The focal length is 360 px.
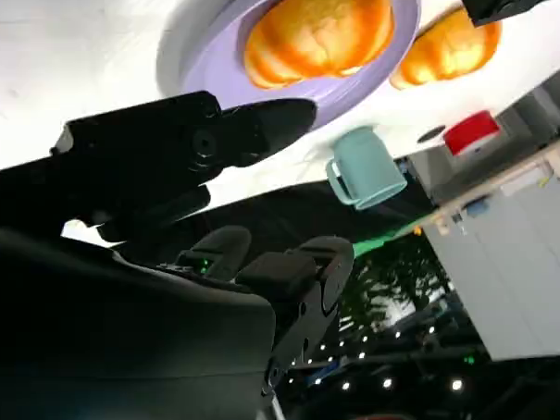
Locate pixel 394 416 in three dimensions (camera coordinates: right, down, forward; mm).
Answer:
(1437, 2598, 4446)

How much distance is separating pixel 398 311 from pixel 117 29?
4522 mm

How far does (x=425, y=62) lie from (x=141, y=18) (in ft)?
0.815

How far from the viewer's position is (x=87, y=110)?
243mm

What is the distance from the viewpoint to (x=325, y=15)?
206 mm

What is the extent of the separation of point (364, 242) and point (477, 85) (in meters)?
0.595

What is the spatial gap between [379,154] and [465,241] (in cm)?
224.5

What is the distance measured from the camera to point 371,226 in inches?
40.93

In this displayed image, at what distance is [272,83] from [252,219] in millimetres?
666

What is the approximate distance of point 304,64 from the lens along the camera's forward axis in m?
0.227

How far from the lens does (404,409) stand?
4.456m

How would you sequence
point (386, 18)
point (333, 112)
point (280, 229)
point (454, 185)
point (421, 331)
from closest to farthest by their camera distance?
point (386, 18)
point (333, 112)
point (280, 229)
point (454, 185)
point (421, 331)

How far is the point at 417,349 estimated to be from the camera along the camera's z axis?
14.630 feet

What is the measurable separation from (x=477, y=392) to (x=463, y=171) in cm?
318.1

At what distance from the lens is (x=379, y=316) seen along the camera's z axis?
4.286m

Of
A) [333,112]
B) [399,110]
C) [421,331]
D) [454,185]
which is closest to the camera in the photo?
[333,112]

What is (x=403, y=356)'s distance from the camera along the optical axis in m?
4.578

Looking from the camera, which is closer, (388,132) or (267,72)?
(267,72)

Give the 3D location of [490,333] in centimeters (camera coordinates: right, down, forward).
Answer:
(148.6, 87.7, 251.6)

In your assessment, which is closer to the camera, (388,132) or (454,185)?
(388,132)

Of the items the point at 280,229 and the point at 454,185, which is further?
the point at 454,185

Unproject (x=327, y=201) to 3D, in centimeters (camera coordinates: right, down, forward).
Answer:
(13.1, -2.4, 100.9)

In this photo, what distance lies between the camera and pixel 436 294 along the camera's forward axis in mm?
4199
